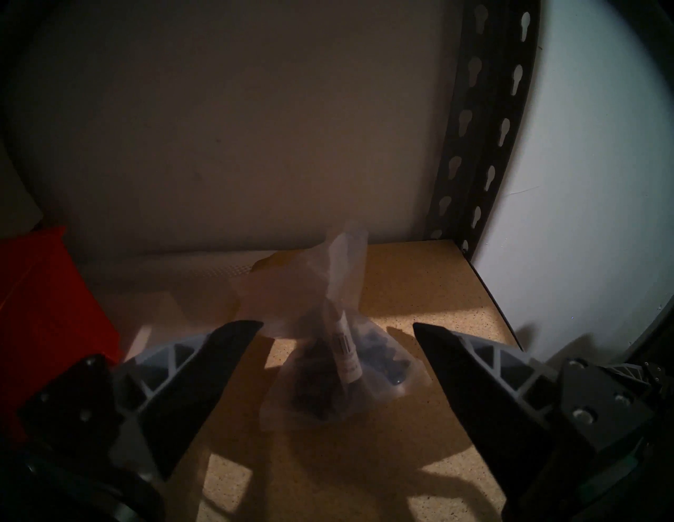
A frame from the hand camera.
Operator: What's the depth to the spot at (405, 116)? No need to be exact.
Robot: 0.19 m
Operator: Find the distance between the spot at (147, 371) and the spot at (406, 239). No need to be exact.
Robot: 0.25 m
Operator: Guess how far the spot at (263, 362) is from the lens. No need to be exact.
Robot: 0.17 m
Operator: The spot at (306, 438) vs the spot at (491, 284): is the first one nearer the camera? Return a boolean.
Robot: True
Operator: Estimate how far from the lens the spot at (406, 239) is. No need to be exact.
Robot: 0.28 m
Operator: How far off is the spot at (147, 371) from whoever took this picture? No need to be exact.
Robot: 0.07 m
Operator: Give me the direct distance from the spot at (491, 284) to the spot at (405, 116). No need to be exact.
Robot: 0.27 m
